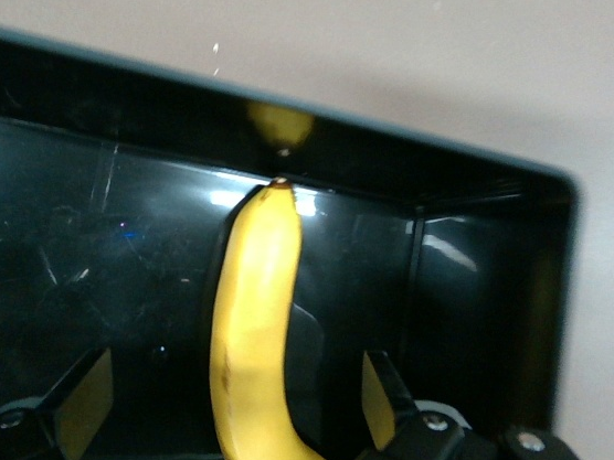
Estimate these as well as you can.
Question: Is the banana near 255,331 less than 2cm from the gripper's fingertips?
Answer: No

